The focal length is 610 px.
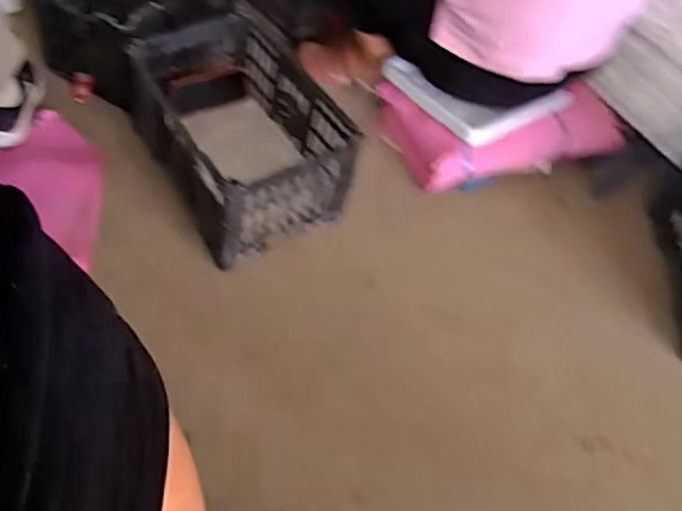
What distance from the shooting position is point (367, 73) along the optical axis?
1321mm

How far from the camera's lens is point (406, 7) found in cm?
121.5

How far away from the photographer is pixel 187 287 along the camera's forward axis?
1005mm

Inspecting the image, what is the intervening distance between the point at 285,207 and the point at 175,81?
0.346 metres

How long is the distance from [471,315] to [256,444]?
1.341ft

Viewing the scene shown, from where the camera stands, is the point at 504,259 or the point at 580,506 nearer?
the point at 580,506

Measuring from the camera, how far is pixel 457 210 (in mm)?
1177

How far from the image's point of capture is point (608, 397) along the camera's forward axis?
1.062m

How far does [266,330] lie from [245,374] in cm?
7.6

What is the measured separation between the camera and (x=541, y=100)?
1185 mm

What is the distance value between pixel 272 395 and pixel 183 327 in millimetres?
174

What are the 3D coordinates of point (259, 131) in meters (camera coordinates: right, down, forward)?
(-0.160, -0.241, 1.166)

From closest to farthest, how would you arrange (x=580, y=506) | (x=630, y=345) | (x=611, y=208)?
(x=580, y=506), (x=630, y=345), (x=611, y=208)

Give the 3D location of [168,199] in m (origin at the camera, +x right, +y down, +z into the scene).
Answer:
(-0.309, -0.099, 1.064)

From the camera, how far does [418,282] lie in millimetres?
1068

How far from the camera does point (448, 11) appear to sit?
1038 millimetres

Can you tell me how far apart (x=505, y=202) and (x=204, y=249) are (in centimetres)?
56.6

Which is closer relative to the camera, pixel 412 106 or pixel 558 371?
pixel 558 371

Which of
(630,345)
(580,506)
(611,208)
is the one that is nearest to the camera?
(580,506)

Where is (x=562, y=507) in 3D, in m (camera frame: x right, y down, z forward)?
(0.297, 0.341, 0.962)

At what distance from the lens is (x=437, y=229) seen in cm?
114.4

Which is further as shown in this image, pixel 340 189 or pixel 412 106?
pixel 412 106

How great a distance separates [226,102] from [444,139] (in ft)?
1.414
